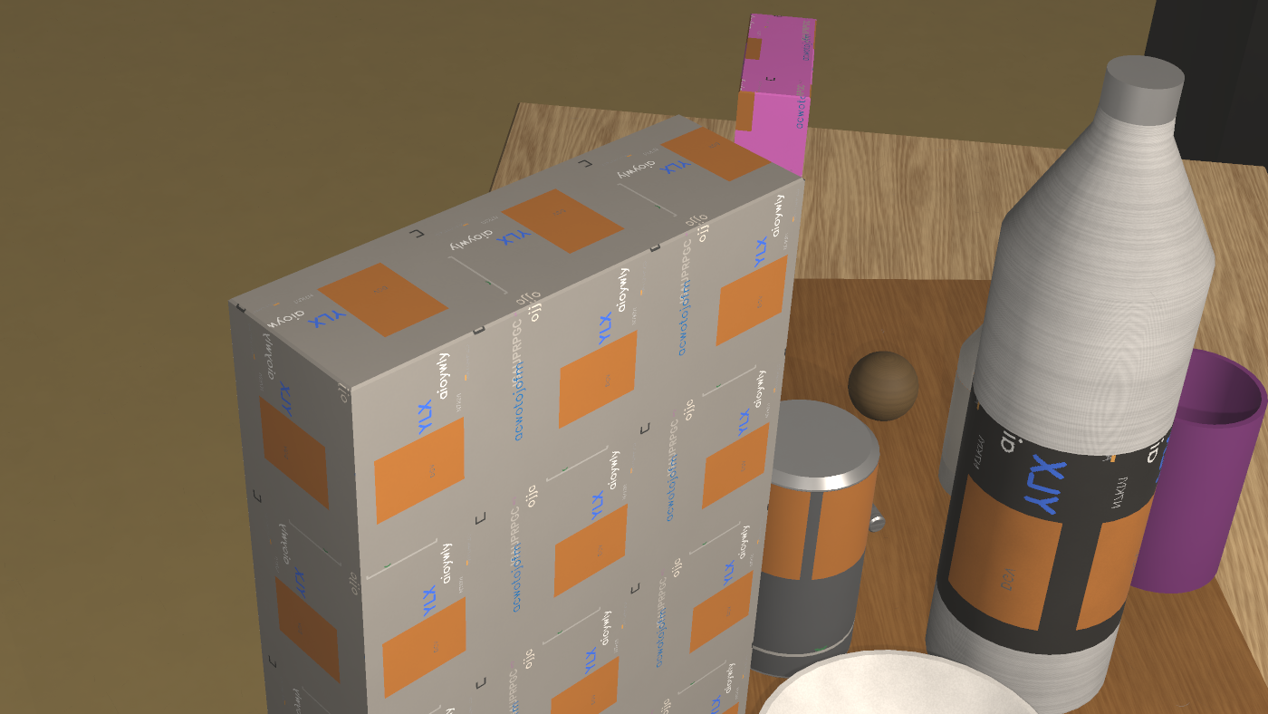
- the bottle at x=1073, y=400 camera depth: 75.8 cm
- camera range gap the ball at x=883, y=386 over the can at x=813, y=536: 20.2 cm
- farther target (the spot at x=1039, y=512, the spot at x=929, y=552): the spot at x=929, y=552
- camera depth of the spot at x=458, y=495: 56.6 cm
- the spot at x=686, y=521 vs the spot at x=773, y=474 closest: the spot at x=686, y=521
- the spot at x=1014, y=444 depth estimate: 78.4 cm
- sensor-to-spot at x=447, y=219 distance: 58.9 cm
